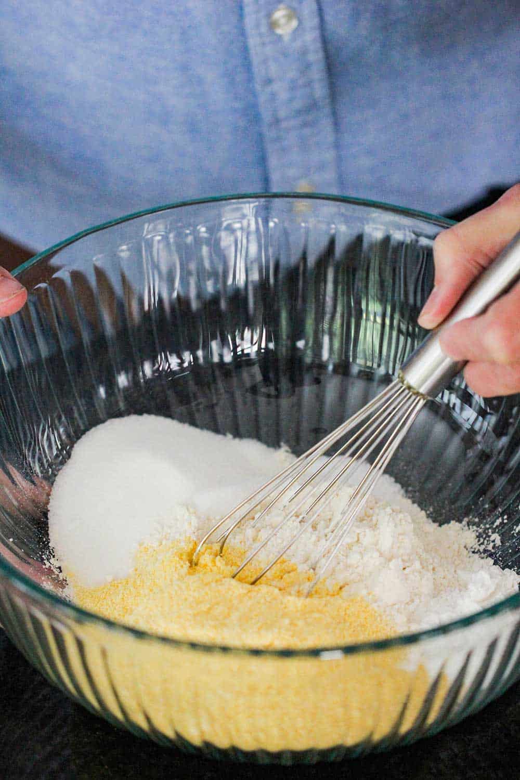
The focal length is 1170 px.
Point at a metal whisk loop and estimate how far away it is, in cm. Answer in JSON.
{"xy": [287, 474], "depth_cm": 46.6}
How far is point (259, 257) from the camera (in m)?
0.55
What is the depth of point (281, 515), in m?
0.47
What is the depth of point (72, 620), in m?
0.35
